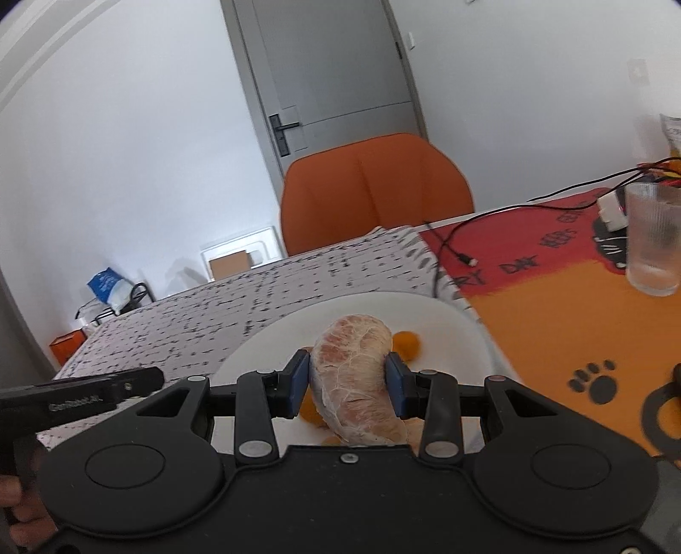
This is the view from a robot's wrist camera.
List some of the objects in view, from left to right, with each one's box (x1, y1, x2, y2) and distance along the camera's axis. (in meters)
blue plastic bag: [88, 267, 133, 315]; 1.555 m
brown cardboard box: [209, 251, 251, 281]; 1.720 m
white round plate: [211, 292, 494, 454]; 0.210 m
gray door: [235, 0, 419, 173]; 1.403 m
orange chair: [281, 134, 474, 255]; 0.756 m
small orange fruit: [392, 331, 421, 363]; 0.226 m
white power adapter: [598, 188, 629, 232]; 0.324 m

